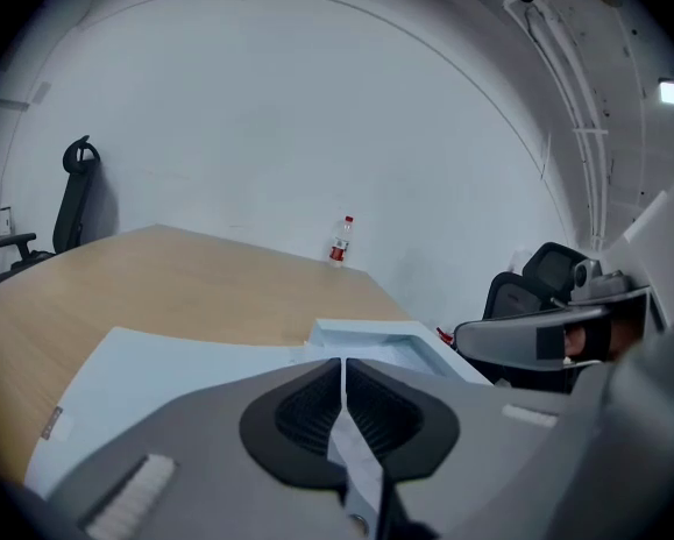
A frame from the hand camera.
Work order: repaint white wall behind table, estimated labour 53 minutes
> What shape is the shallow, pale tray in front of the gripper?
Rectangular, with raised edges
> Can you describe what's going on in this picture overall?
A dark-jawed gripper reaches over a wooden-topped table holding a flat pale sheet, a shallow white tray and a bottle at the far end. Behind the table is a plain white wall, with black office chairs to the left and right. Pipes run along the ceiling at the upper right.
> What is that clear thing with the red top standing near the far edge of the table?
It is a clear plastic drink bottle with a red cap and a red label.
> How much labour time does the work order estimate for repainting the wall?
The work order estimates 53 minutes of labour.
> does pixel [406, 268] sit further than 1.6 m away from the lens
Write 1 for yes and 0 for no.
0
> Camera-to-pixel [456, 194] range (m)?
0.833 m
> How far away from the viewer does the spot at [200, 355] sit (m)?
0.185 m
